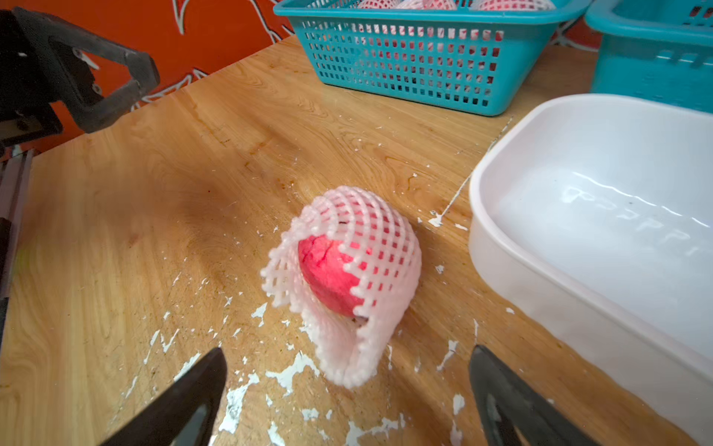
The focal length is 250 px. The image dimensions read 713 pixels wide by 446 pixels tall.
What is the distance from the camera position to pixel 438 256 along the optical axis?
0.200 m

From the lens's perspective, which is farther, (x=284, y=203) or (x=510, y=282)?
(x=284, y=203)

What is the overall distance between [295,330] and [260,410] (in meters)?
0.048

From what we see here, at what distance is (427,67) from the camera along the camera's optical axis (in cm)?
28.5

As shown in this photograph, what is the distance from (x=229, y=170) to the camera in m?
0.316

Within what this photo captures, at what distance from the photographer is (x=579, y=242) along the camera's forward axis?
0.612 ft

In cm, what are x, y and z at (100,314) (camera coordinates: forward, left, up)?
(21.8, 21.8, -8.0)

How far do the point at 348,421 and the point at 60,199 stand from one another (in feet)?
1.498

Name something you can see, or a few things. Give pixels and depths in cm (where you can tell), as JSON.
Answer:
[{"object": "white tray", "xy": [617, 208], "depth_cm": 19.6}, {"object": "foam net", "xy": [385, 231]}]

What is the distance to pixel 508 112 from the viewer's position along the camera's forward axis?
0.965 feet

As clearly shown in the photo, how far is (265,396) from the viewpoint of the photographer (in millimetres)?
162

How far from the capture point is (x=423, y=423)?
14.1cm

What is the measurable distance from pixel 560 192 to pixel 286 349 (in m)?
0.253

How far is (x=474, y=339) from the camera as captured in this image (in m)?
0.162

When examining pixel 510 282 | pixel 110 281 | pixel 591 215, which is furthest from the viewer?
pixel 110 281

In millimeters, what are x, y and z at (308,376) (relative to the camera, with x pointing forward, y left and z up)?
(164, 26, -98)

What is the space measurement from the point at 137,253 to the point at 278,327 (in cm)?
18.4
